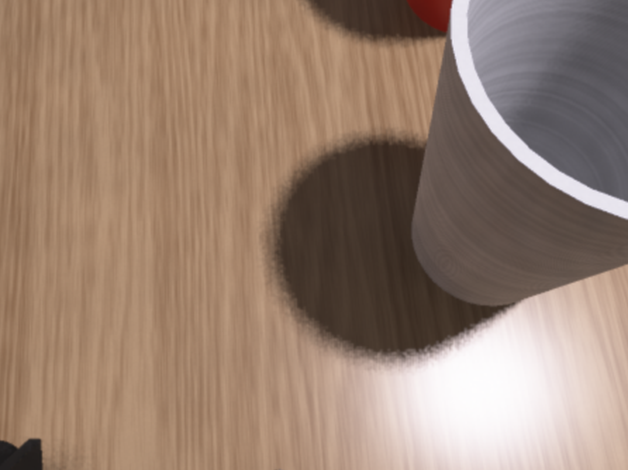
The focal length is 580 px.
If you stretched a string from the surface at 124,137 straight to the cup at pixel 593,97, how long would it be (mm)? 161
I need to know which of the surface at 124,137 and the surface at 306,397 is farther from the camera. surface at 124,137
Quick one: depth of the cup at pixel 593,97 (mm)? 170
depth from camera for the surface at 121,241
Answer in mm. 208
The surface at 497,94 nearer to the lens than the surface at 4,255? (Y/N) Y
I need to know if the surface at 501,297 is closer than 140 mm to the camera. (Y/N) N
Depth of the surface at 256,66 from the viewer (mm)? 234
